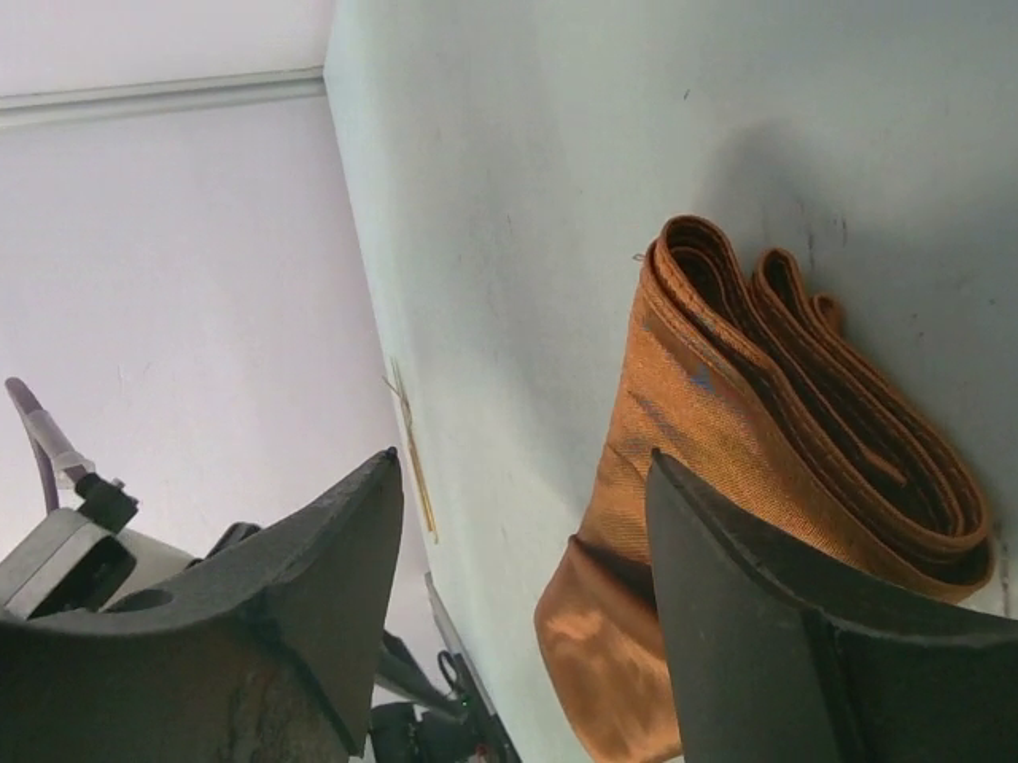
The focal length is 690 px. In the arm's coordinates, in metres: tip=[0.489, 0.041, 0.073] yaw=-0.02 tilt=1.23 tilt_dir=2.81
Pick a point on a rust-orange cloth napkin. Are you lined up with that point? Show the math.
Rust-orange cloth napkin: at (751, 393)
Going straight down, the gripper lands at: (688, 418)
Error right in the picture ≈ 0.019 m
Error up in the picture ≈ 0.019 m
Picture right, in the arm's axes = (cos(yaw), sin(yaw)) = (cos(-0.02), sin(-0.02)) = (1.000, -0.020)
Picture up, in the arm's axes = (-sin(yaw), cos(yaw)) = (0.020, 1.000)
Move = error right × picture right + error up × picture up = 0.019 × (1.000, -0.020) + 0.019 × (0.020, 1.000) = (0.019, 0.019) m
New position = tip + move = (0.489, 0.041) + (0.019, 0.019) = (0.508, 0.060) m
Length of the move = √(0.019² + 0.019²) = 0.027 m
Lined up (within 0.02 m)? 0.027 ≥ 0.02, so no
